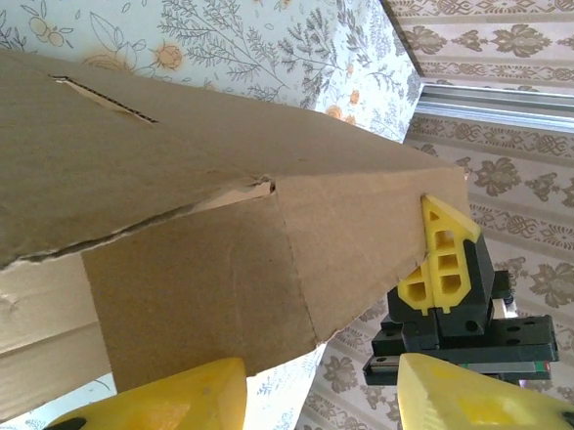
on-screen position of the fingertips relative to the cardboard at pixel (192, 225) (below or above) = below
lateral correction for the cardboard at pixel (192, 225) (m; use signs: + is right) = -0.032
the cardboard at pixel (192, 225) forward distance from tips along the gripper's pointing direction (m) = 0.015
